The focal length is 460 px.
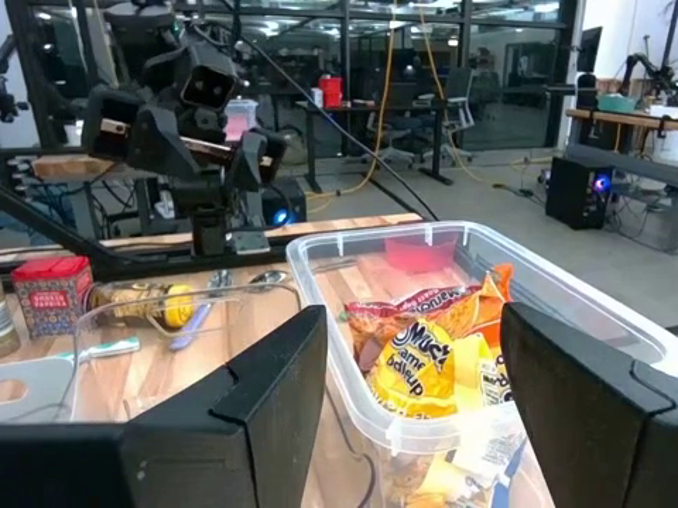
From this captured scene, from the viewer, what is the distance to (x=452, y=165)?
4964 mm

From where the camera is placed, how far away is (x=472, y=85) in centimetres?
478.4

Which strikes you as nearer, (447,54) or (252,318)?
(252,318)

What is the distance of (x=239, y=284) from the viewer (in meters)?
0.653

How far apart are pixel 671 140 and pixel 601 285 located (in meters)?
1.308

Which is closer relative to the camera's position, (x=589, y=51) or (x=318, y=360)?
(x=318, y=360)

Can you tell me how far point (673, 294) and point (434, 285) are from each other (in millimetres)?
2538

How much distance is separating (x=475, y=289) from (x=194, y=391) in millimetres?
313

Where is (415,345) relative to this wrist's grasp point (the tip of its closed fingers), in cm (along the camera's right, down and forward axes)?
(2.7, 3.7, 17.3)

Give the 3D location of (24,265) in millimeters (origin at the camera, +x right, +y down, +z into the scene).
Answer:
(-350, 14, 545)

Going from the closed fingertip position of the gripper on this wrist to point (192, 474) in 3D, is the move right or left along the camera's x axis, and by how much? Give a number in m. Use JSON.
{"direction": "left", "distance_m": 0.035}

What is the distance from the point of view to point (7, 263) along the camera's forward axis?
0.719 meters

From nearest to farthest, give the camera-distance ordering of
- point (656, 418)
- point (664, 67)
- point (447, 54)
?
point (656, 418)
point (664, 67)
point (447, 54)

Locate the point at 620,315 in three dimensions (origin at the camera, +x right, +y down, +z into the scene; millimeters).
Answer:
(170, 37, 264)

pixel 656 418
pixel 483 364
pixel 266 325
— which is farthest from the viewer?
pixel 266 325

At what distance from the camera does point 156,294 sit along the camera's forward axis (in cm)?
55.3

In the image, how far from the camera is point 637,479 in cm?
6.1

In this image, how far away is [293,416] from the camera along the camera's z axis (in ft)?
0.258

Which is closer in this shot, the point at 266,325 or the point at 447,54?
the point at 266,325

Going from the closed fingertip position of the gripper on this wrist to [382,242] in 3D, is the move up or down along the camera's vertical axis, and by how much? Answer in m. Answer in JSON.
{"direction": "up", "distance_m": 0.029}

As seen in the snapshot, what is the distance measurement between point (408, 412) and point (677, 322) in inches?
95.00

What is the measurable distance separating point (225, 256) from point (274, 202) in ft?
5.636

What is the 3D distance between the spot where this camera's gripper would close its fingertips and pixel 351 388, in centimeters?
10.9

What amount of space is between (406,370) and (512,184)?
4.345 m

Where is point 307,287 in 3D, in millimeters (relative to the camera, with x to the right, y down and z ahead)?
(-20, 22, 310)

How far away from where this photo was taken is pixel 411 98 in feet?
14.996

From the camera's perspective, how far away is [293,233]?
81.6 cm
